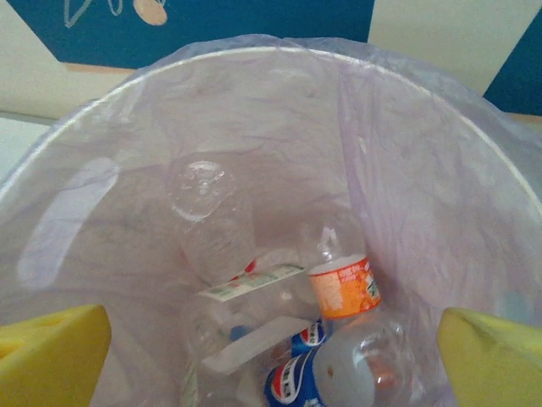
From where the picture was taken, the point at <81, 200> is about 0.203 meters away.
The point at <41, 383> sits 0.069 meters from the camera.
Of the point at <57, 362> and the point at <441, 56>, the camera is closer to the point at <57, 362>.
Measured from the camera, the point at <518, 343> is 0.070 meters away.
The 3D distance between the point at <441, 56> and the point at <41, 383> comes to 0.360 meters.
